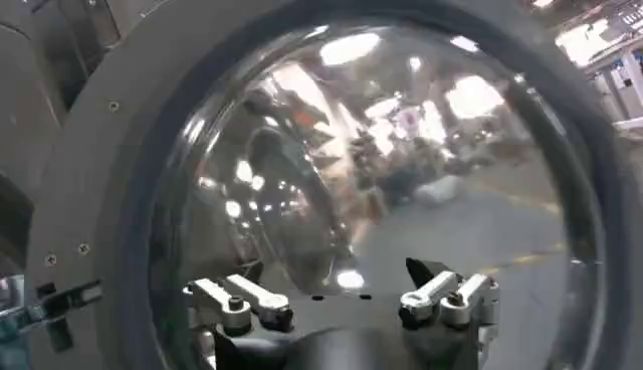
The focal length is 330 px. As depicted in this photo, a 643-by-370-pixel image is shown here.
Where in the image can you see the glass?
(402,161)

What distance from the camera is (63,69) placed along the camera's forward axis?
37.9cm

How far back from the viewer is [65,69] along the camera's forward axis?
1.254 feet

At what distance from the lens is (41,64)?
0.355 meters
